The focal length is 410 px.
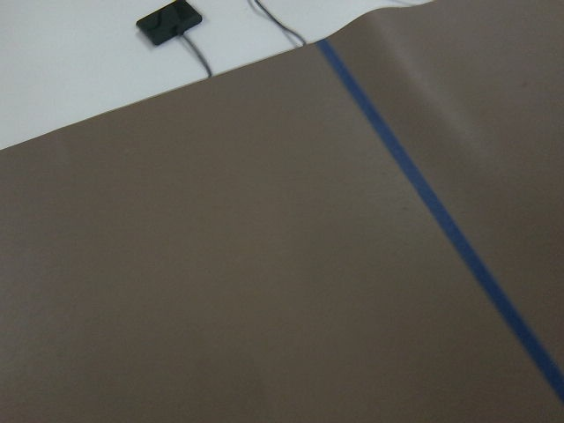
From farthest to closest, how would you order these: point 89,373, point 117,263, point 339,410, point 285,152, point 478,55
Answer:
1. point 478,55
2. point 285,152
3. point 117,263
4. point 89,373
5. point 339,410

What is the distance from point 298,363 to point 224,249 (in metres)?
0.088

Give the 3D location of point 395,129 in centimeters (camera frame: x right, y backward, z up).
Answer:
(8.6, -31.1, 6.3)

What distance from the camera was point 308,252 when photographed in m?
0.272

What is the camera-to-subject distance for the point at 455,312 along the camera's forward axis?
248 mm

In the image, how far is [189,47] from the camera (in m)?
0.443

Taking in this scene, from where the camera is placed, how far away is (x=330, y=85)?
339 mm

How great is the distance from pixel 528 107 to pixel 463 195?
0.320ft

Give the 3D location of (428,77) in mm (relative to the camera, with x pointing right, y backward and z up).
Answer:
(119, -333, 110)

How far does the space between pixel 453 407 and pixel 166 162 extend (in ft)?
0.823

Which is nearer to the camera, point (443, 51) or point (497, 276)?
point (497, 276)

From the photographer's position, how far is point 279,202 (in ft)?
0.950

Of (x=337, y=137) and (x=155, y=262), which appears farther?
(x=337, y=137)

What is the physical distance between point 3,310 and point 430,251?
0.931 ft

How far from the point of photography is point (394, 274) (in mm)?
261

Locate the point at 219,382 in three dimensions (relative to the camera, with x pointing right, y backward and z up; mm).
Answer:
(-37, -242, -100)

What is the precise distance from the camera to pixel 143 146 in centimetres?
32.2

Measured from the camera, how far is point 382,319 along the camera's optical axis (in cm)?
24.9

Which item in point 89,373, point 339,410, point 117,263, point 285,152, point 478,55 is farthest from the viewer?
point 478,55

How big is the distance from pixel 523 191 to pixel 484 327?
0.100 meters

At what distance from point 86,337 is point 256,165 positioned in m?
0.163

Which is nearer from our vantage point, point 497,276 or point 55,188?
point 497,276

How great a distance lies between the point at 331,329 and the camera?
249 millimetres
